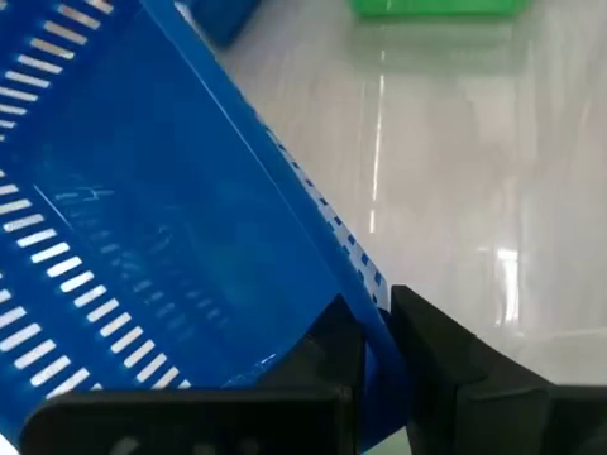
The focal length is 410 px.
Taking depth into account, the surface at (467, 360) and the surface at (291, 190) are 44 millimeters apart.
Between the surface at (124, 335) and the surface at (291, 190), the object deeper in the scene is the surface at (124, 335).
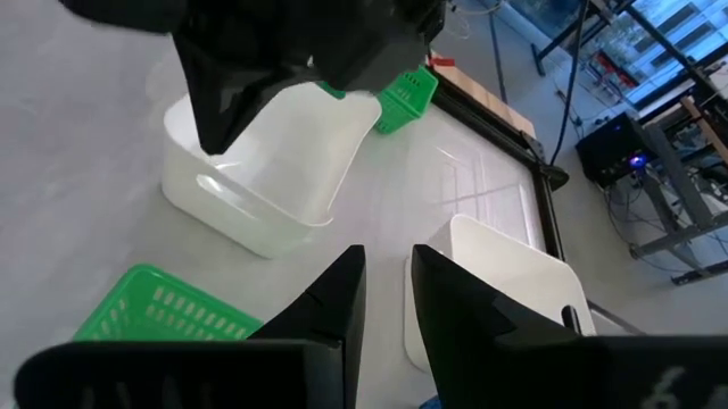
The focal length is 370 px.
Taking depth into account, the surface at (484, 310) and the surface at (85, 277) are 275 millimeters apart.
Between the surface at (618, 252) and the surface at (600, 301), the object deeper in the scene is the surface at (618, 252).
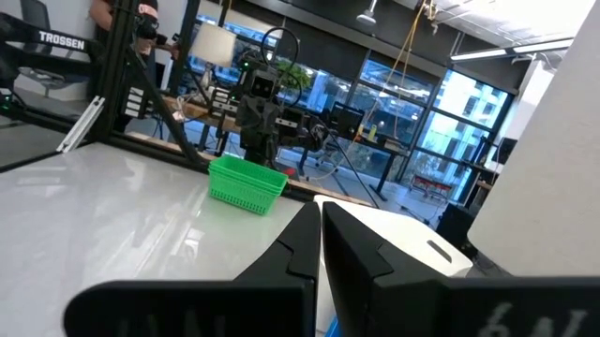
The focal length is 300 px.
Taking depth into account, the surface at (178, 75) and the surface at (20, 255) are 1973 millimeters apart.
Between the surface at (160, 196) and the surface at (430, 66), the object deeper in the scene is the surface at (430, 66).
